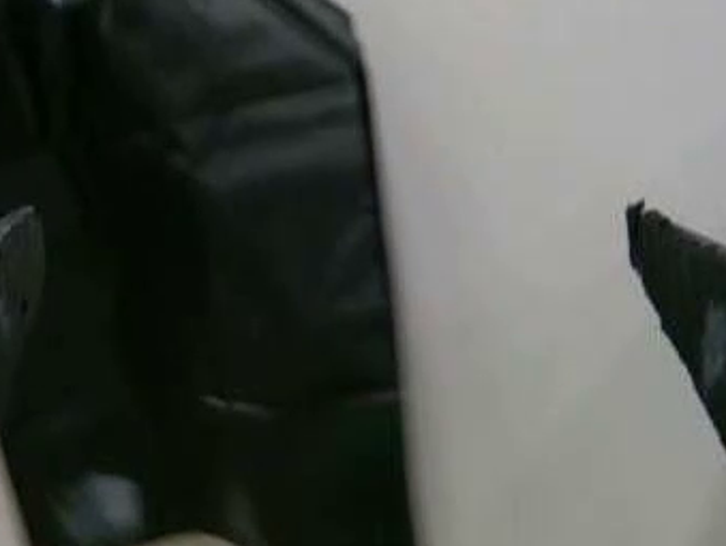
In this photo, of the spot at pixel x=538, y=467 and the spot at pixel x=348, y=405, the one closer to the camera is the spot at pixel x=348, y=405.
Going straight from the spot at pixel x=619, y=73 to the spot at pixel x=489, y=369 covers 18.5cm.
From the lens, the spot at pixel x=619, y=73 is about 50.1cm away.
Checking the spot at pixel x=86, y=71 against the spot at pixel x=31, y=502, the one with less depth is the spot at pixel x=86, y=71.
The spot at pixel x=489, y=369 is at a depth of 55.8cm.
